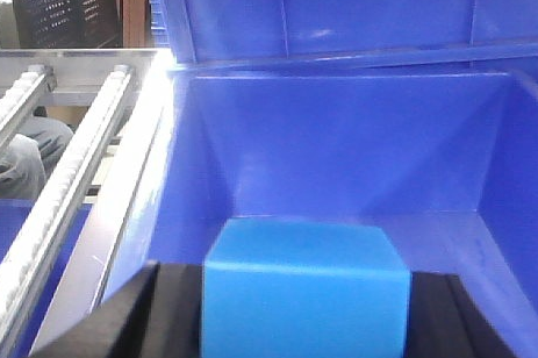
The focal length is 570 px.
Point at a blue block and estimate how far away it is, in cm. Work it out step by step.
Position in the image: (306, 307)
Edge pixels: (202, 333), (403, 343)
Apparent size = √((403 - 202)² + (343 - 333)²) = 201 px
Real size ≈ 3.4 cm
Depth = focal length · real size / apparent size = 570 · 3.4 / 201 = 9.6 cm
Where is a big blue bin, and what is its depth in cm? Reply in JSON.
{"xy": [489, 187], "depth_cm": 60.5}
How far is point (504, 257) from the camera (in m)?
0.575
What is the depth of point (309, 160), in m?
0.598
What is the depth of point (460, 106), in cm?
57.6
